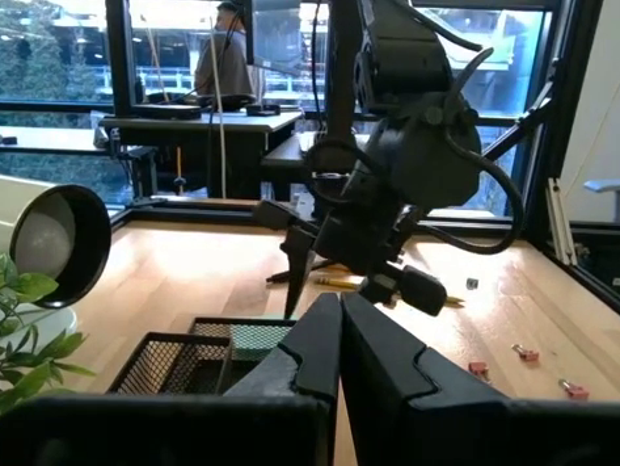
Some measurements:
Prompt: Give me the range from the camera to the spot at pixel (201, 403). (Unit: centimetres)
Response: 3.6 centimetres

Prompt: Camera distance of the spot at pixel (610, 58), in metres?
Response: 1.509 metres

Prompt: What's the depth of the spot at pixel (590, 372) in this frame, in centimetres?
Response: 41.1 centimetres

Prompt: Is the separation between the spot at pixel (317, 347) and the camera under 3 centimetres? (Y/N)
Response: N

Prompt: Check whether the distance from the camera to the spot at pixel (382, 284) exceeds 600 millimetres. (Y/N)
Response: N

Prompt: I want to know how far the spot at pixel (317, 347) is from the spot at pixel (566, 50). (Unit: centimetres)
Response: 76.9 centimetres

